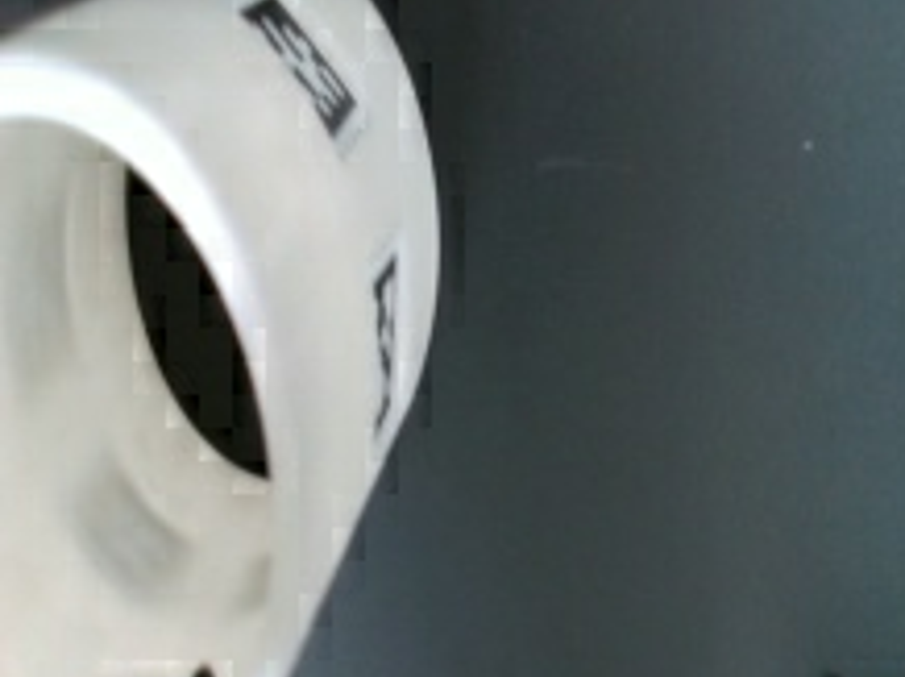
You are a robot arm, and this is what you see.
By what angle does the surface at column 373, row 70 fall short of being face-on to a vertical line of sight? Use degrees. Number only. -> 80
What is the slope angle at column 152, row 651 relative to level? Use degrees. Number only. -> 84
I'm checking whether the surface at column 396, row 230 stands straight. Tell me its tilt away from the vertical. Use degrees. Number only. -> 9
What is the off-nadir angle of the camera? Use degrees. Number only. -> 13
